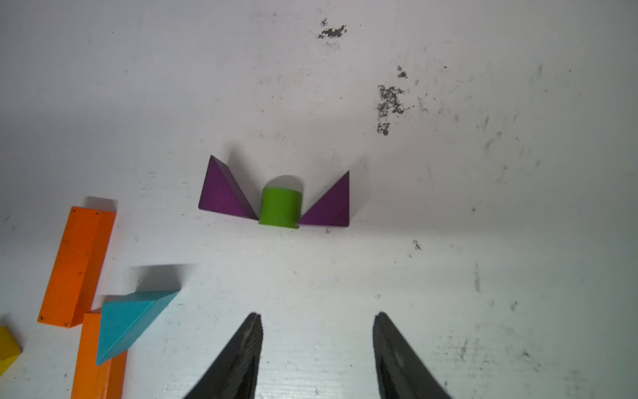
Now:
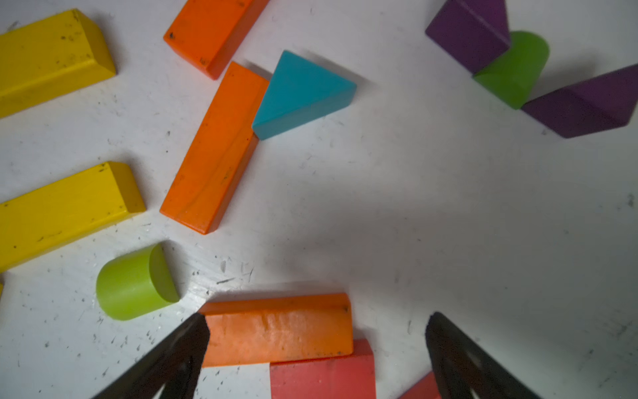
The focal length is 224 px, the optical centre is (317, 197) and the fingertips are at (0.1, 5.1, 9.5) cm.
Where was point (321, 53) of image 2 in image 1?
[150, 262]
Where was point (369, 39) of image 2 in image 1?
[180, 236]
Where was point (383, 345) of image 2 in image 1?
out of view
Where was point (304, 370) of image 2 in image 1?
out of view
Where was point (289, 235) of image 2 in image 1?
out of view
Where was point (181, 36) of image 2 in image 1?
[47, 315]
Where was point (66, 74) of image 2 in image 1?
out of view
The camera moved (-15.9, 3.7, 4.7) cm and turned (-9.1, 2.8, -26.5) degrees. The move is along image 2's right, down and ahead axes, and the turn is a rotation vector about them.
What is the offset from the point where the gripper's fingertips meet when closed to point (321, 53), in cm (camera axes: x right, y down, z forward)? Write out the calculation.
In image 1: (150, 262)
Lens distortion: small
Without the rotation = (150, 262) rotated by (9.1, -2.8, 26.5) degrees = (130, 142)
Shift in x = 130 - 321 = -191 px
Pixels from centre = 130 - 317 = -187 px
Depth = (focal length · move right - pixels from centre · move ahead) / shift = (224 · (-15.9) - (-187) · 4.7) / (-191) = (-3561.6 - (-878.9)) / (-191) = -2682.7 / (-191) = 14.0 cm
Right of the camera ≈ 0.3 cm
Down from the camera ≈ -8.4 cm
Offset = (right, down, depth) - fingertips = (0.3, -8.4, 14.0) - (0.1, 5.1, 9.5) = (0.2, -13.5, 4.5) cm
Between the fingers? no
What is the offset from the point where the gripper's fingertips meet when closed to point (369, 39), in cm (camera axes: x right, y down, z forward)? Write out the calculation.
In image 1: (180, 236)
Lens distortion: small
Without the rotation = (180, 236) rotated by (9.1, -2.8, 26.5) degrees = (169, 132)
Shift in x = 169 - 369 = -200 px
Pixels from centre = 169 - 317 = -148 px
Depth = (focal length · move right - pixels from centre · move ahead) / shift = (224 · (-15.9) - (-148) · 4.7) / (-200) = (-3561.6 - (-695.6)) / (-200) = -2866 / (-200) = 14.3 cm
Right of the camera ≈ 3.4 cm
Down from the camera ≈ -9.4 cm
Offset = (right, down, depth) - fingertips = (3.4, -9.4, 14.3) - (0.1, 5.1, 9.5) = (3.3, -14.5, 4.8) cm
Between the fingers? no
